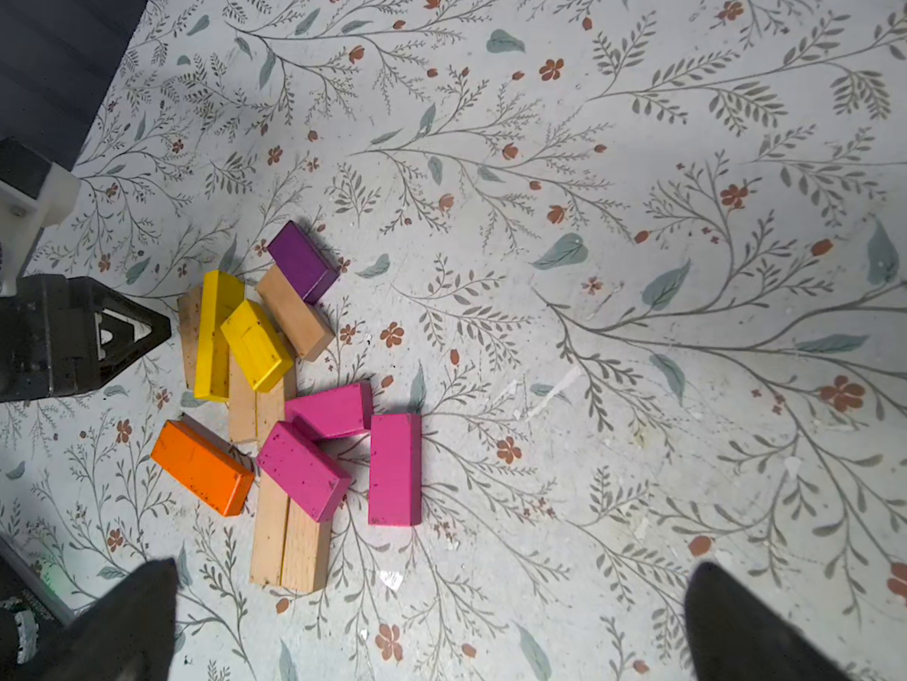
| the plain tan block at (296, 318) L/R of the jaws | left |
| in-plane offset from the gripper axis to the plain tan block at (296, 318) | 0.101 m to the left, 0.090 m down |
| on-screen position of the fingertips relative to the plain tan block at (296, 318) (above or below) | below |
